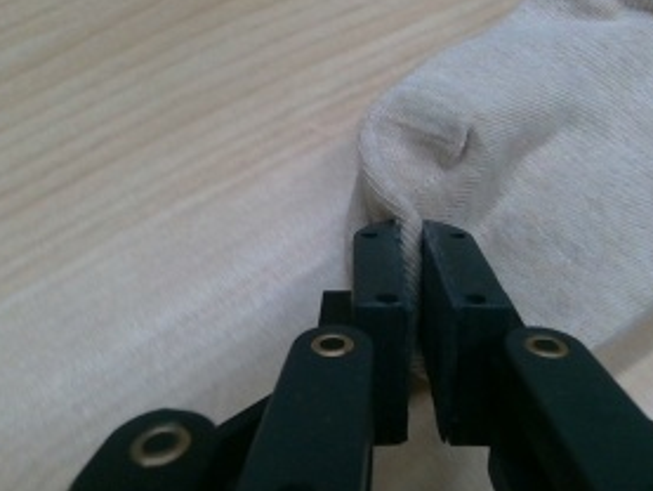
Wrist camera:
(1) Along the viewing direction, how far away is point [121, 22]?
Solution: Depth: 15.9 centimeters.
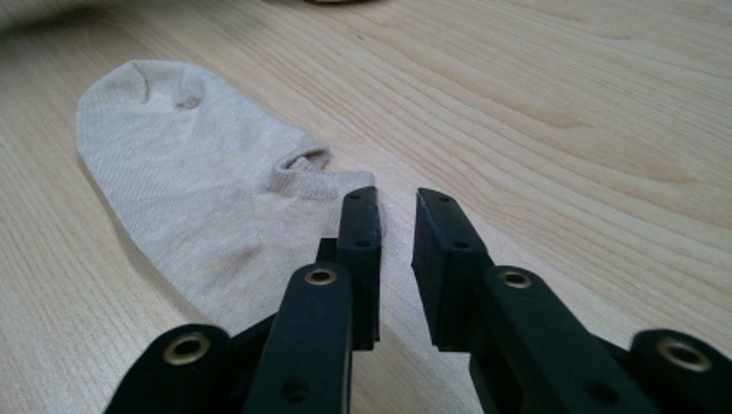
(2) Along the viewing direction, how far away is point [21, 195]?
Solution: Depth: 15.9 centimeters.
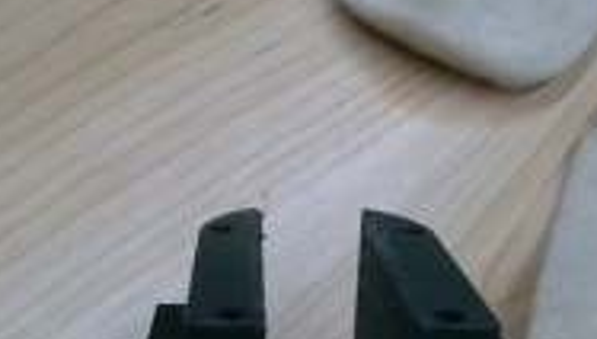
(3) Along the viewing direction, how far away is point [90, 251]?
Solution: Depth: 15.0 centimeters.
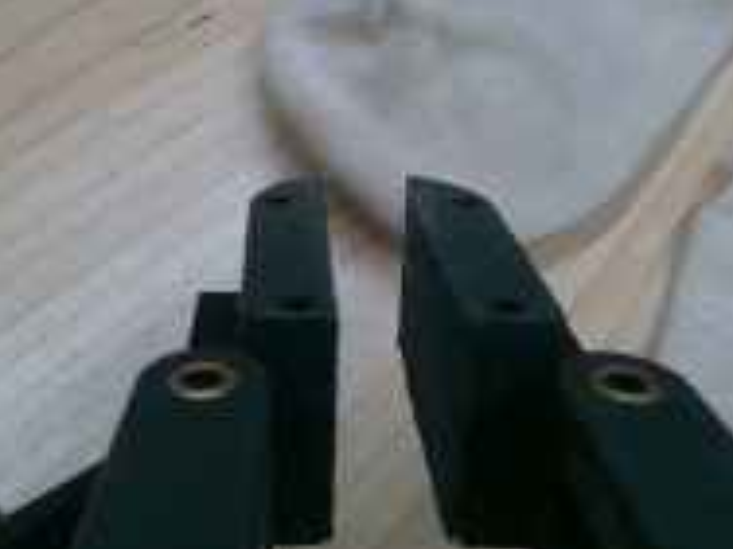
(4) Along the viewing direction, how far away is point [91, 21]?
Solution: Depth: 16.8 centimeters.
